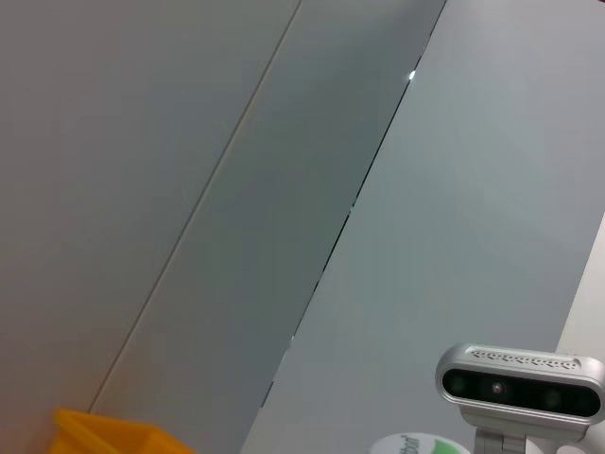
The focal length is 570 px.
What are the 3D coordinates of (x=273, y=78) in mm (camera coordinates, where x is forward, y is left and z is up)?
(699, 28, 183)

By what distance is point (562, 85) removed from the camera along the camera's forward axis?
3.371 ft

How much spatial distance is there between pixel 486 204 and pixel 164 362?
60.7cm

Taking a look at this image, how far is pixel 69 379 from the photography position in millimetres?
546

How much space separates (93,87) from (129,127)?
5.4cm

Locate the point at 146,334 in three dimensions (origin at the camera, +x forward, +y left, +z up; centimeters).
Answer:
(62.6, 16.2, -11.4)

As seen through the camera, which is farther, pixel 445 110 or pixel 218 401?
pixel 445 110

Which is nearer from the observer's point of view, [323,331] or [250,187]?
[250,187]

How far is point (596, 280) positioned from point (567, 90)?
5.217 feet

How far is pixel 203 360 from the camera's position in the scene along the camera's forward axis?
0.744m

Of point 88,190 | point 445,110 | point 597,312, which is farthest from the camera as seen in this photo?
point 597,312

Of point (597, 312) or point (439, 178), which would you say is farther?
point (597, 312)

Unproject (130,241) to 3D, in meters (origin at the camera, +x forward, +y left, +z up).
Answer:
(0.565, 0.162, -0.012)

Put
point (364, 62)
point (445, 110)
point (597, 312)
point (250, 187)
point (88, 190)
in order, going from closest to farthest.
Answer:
point (88, 190) → point (250, 187) → point (364, 62) → point (445, 110) → point (597, 312)

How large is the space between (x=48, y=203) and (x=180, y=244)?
0.177 metres

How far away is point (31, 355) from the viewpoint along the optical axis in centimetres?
50.2

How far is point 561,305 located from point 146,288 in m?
0.686

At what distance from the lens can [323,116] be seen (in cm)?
83.5

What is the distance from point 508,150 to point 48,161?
790 mm

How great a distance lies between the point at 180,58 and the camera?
21.88 inches

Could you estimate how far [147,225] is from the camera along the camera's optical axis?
58.0 cm

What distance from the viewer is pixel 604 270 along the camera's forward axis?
7.706ft

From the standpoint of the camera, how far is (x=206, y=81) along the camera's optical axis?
0.596 m
